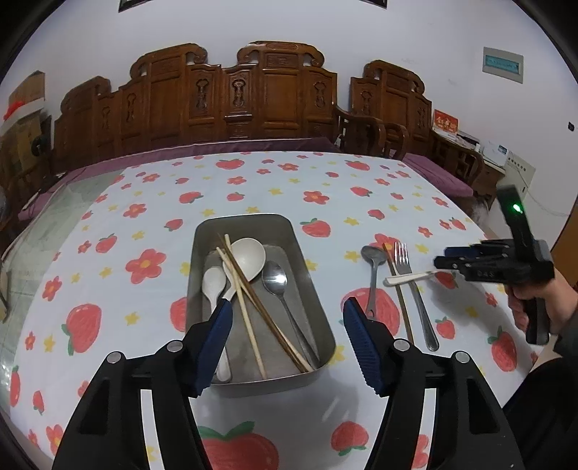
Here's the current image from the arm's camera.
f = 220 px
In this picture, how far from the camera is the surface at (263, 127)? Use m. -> 1.17
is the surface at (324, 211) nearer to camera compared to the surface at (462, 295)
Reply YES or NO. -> NO
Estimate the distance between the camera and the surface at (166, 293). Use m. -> 0.25
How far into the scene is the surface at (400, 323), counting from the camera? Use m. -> 0.24
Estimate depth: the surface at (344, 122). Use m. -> 1.07
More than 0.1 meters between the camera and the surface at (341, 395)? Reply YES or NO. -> YES
